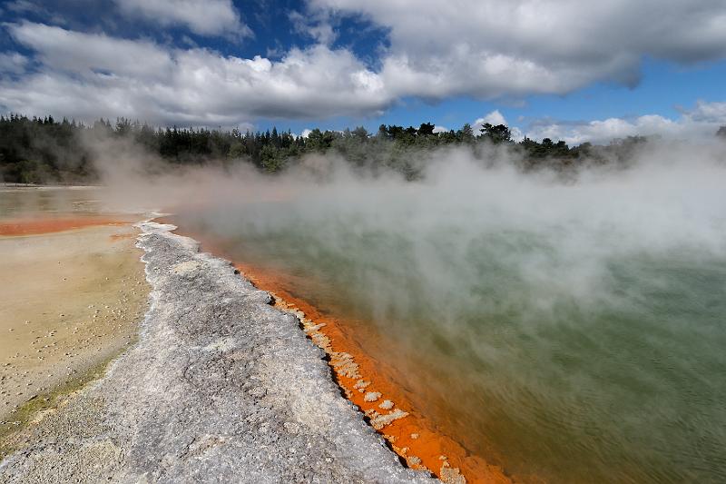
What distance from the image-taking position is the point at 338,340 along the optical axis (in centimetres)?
659

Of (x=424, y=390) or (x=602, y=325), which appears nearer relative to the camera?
(x=424, y=390)

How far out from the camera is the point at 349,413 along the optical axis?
4.52 m

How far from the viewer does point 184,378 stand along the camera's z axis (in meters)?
5.09

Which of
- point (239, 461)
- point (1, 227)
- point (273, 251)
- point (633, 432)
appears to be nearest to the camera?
point (239, 461)

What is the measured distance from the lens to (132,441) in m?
4.04

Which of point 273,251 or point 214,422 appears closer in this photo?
point 214,422

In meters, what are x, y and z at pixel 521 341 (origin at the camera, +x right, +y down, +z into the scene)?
(2.61, 1.64, 6.64)

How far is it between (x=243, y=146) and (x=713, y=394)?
56466 mm

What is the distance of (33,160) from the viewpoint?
51625mm

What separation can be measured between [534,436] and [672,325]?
4.52 meters

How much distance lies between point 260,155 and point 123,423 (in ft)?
163

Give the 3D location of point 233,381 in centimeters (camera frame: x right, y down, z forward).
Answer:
(-160, 173, 500)

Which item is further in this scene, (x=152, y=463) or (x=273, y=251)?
(x=273, y=251)

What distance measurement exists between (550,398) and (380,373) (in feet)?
7.32

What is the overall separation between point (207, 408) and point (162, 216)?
19.2 m

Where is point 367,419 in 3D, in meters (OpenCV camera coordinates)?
(0.06, 2.04, 4.62)

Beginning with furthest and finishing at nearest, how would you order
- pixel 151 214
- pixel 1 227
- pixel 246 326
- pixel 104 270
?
pixel 151 214 → pixel 1 227 → pixel 104 270 → pixel 246 326

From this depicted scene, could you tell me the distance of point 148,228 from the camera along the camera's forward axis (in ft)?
54.9

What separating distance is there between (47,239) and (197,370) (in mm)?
12836

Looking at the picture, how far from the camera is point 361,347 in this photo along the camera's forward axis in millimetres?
6496

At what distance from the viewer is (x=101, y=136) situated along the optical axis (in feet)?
187

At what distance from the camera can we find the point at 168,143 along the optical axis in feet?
192
